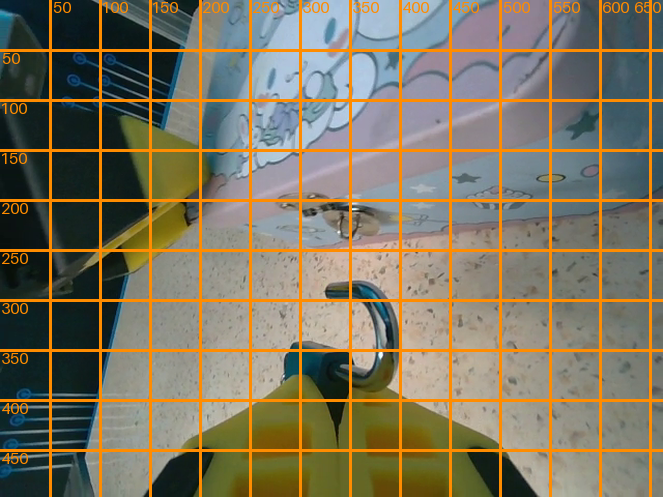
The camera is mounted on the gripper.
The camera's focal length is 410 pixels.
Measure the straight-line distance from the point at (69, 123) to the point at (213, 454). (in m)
0.126 metres
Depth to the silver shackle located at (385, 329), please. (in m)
0.082 metres
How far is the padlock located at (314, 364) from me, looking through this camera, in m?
0.093 metres
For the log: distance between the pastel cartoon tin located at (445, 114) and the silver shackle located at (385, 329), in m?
0.043 metres
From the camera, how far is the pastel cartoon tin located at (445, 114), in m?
0.077 metres
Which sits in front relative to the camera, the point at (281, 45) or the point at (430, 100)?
the point at (430, 100)
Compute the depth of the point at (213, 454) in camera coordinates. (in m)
0.062 metres
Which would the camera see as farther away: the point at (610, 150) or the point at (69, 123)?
the point at (69, 123)
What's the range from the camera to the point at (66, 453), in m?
0.630 metres
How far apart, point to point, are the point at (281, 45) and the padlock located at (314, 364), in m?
0.110 metres
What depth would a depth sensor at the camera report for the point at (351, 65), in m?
0.104 metres
